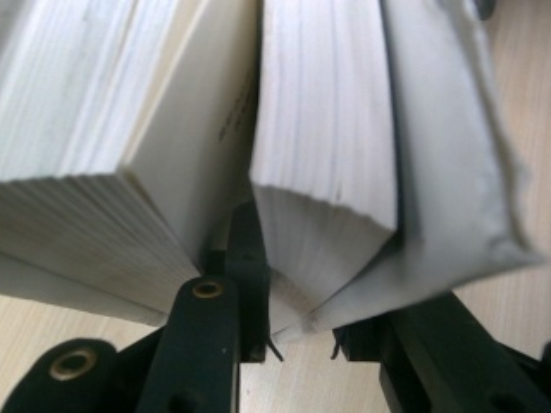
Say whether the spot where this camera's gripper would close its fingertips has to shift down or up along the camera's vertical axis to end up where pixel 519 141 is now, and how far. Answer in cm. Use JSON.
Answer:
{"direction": "up", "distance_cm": 4.9}

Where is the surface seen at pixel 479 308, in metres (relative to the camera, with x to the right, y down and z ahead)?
(0.115, 0.058, 0.215)

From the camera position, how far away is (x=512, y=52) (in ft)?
0.876

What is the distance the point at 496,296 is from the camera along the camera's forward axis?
216 mm

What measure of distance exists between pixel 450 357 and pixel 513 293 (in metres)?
0.192

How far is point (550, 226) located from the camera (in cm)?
22.4

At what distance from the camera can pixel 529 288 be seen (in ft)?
0.705

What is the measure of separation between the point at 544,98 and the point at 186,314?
0.926 feet

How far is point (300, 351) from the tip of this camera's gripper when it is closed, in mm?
135

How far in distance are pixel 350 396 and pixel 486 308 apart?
0.299ft

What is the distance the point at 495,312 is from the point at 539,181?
86 millimetres

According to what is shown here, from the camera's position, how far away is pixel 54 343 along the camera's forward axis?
244 millimetres

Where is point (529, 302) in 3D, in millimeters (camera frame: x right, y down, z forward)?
(141, 53, 213)

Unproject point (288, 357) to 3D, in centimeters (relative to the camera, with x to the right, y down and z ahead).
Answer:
(0.7, 9.0, 22.3)

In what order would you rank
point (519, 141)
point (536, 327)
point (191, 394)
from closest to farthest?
point (191, 394)
point (536, 327)
point (519, 141)

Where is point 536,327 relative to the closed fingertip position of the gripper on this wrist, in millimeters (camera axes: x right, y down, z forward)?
(137, 58, 94)

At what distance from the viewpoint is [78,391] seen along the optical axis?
5.3 centimetres

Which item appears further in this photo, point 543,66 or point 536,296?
point 543,66

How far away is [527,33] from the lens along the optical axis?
27.0cm

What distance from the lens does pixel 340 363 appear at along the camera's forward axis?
0.217 meters

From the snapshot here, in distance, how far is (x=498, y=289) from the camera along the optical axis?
0.217 meters

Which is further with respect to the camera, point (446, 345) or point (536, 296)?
point (536, 296)

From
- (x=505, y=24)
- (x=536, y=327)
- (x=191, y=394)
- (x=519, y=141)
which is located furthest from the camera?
(x=505, y=24)

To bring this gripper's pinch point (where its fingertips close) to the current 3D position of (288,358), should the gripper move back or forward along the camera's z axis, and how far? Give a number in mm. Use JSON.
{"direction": "forward", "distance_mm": 109}

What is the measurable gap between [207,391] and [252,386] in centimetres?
18.8

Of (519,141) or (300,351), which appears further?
(519,141)

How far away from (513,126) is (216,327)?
10.19 inches
